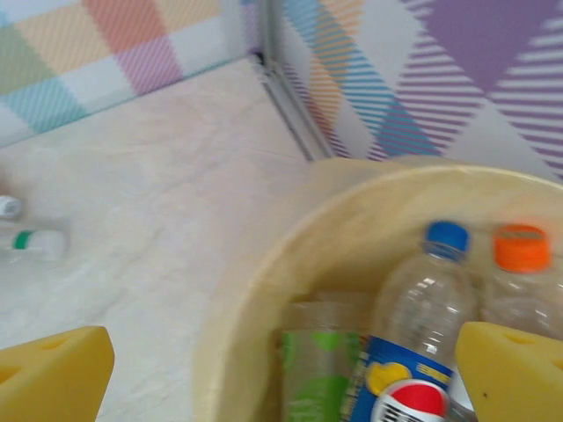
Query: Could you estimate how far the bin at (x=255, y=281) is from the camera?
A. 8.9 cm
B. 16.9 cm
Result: B
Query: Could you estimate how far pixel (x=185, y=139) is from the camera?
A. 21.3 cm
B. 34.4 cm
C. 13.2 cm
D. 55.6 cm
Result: D
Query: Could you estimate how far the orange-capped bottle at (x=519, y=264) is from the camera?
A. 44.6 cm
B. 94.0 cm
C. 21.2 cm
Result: C
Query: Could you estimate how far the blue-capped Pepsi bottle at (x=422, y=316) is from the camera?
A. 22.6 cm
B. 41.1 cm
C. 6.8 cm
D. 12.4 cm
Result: A
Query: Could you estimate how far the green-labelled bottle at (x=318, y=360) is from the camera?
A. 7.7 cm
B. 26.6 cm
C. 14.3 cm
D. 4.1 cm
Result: B
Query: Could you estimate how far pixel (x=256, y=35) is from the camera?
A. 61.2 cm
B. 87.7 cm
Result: A
